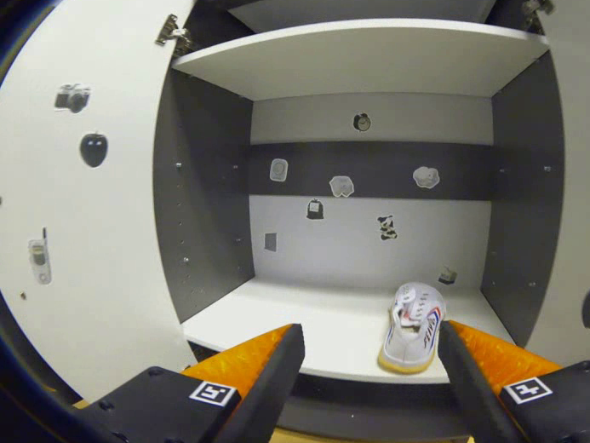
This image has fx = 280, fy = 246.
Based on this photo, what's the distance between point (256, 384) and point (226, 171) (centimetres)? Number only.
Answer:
48.0
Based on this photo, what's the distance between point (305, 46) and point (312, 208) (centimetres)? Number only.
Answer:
36.4
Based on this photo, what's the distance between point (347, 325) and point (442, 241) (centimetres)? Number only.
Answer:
26.3
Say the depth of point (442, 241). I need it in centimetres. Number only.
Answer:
47.6
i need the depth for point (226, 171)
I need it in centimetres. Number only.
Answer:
52.1
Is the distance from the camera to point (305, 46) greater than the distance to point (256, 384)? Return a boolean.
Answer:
true
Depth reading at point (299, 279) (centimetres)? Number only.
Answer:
61.1
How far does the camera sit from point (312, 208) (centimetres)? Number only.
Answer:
57.0
